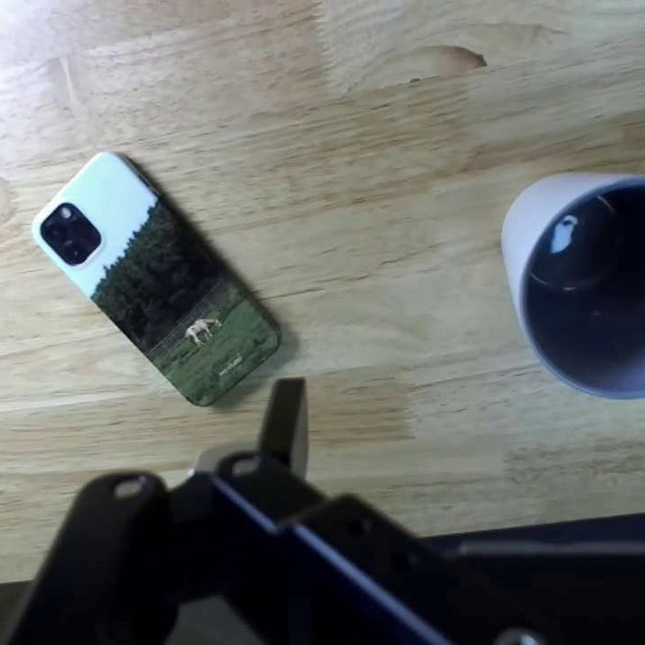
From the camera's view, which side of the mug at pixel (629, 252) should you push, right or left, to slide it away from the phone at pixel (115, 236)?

Left

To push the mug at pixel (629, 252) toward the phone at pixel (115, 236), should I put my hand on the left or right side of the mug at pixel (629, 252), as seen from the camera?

Right

